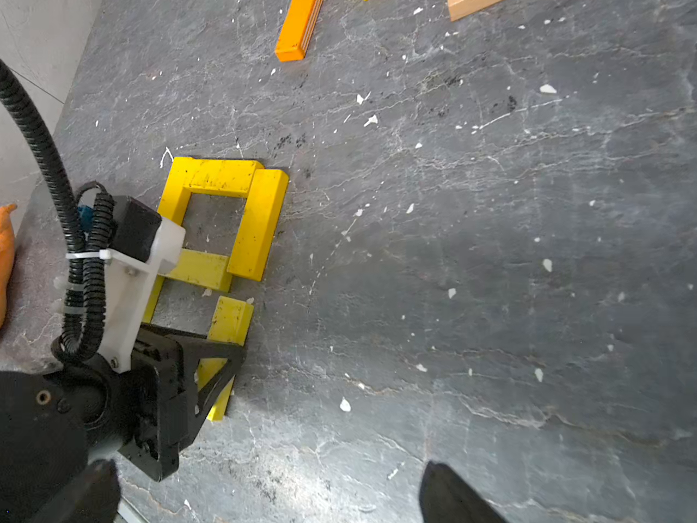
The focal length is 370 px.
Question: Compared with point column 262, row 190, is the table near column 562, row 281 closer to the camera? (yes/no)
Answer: Yes

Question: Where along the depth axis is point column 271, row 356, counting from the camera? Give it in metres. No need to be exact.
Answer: 0.28 m

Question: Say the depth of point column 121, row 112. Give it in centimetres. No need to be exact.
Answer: 47 cm

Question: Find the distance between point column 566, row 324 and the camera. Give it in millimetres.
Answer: 221 mm

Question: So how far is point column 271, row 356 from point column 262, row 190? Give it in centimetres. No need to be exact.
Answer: 13 cm

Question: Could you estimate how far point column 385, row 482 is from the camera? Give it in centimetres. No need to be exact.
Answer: 23 cm

